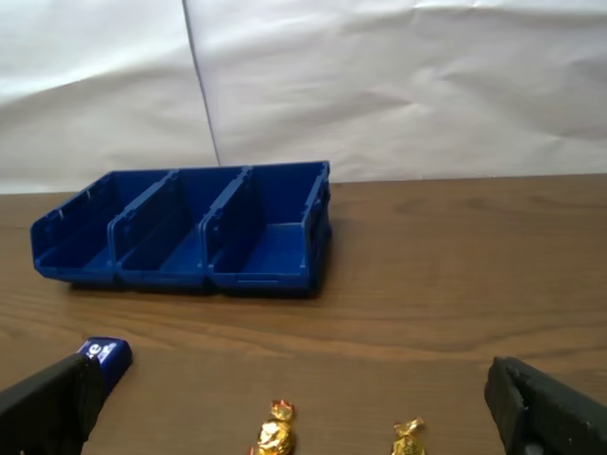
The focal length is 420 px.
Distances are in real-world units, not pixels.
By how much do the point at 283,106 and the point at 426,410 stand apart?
0.43 m

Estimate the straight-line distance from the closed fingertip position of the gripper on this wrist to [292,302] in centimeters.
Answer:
29.5

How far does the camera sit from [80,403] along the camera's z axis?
3.43 inches

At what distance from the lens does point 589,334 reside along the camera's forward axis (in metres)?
0.31

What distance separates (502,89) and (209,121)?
0.39 meters

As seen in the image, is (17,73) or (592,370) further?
(17,73)

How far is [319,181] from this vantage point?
42.5cm

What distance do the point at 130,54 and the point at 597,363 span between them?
63.1 centimetres

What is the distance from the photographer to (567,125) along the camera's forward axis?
1.691 feet

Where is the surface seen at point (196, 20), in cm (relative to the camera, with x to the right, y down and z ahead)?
(-13.9, -26.9, 53.7)

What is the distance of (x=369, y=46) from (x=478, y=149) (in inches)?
7.72

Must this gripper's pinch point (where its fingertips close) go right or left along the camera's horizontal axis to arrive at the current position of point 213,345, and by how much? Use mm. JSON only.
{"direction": "left", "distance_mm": 77}

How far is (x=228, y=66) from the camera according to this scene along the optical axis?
55.7 cm

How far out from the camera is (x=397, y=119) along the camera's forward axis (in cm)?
54.9

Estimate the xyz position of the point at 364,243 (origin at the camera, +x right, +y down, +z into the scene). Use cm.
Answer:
(6.9, 1.8, 46.5)

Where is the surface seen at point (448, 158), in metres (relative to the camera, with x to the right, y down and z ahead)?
(0.196, -0.093, 0.562)

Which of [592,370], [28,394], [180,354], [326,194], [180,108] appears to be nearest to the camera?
[28,394]

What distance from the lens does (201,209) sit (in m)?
0.54

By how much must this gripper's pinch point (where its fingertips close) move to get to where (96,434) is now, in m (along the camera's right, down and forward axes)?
(-0.146, 0.115, 0.190)

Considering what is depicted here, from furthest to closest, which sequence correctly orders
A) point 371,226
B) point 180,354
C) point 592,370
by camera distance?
1. point 371,226
2. point 180,354
3. point 592,370

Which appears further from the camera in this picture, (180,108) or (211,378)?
(180,108)

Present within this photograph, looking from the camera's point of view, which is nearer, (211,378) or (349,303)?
(211,378)

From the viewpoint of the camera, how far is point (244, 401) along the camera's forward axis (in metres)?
0.30

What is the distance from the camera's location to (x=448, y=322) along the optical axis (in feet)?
1.13

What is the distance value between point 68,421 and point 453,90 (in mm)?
538

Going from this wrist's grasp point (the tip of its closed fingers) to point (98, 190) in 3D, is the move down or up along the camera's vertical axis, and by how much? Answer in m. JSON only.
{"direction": "up", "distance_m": 0.077}

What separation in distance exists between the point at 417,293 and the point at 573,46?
0.35m
